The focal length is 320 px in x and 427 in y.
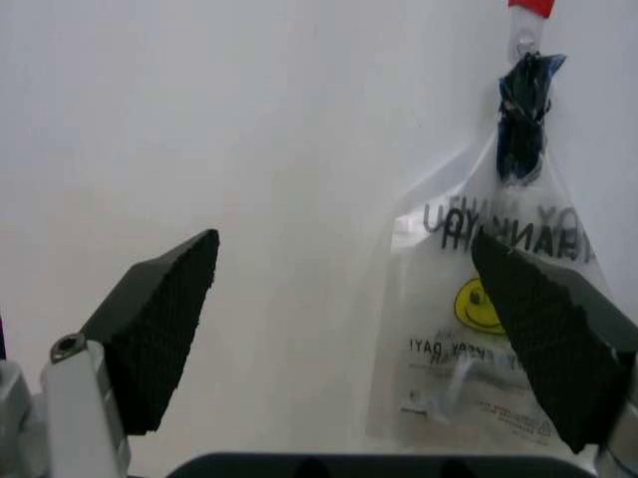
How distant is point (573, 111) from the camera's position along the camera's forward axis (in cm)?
44.9

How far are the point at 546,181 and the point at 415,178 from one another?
0.559ft

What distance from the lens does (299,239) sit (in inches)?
19.32

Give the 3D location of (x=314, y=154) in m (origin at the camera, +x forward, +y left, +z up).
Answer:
(0.469, 0.006, 0.092)

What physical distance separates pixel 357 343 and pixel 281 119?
28.1cm

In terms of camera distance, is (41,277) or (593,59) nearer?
(593,59)

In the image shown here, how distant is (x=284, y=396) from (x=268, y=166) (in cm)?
28.3

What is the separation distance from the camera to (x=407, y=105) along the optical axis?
1.488 ft

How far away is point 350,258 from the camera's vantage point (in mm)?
494

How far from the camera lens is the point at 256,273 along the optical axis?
1.647 feet

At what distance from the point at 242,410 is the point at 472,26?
556mm

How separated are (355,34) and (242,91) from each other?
16.6cm

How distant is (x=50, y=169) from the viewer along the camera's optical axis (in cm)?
48.5

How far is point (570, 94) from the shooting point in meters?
0.445

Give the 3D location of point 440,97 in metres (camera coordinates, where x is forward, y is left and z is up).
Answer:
(0.451, -0.169, 0.149)

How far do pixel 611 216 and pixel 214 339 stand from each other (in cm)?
61.4

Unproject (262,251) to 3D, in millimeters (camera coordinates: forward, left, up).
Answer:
(496, 85, -13)

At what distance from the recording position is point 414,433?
0.480 m

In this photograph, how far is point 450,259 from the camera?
44.4 cm
